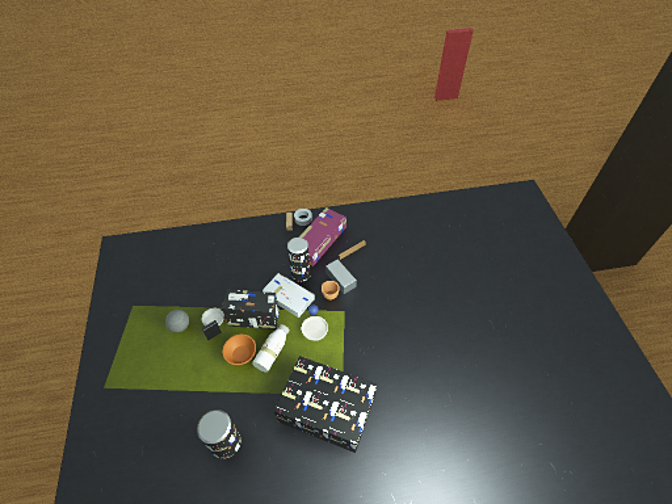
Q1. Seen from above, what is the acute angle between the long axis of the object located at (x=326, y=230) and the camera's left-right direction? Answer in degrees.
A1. 57 degrees

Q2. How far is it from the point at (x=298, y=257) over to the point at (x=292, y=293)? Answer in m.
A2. 0.10 metres

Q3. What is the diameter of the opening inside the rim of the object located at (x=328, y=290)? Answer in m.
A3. 0.04 metres

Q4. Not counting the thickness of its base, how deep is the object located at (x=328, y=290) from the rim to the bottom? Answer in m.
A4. 0.03 metres

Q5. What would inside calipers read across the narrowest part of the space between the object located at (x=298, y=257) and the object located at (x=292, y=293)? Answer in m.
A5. 0.02 metres

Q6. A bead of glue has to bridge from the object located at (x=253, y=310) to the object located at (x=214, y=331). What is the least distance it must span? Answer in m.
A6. 0.02 metres

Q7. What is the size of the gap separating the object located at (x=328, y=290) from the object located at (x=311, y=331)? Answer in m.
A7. 0.06 metres

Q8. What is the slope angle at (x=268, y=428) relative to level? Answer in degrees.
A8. 0 degrees

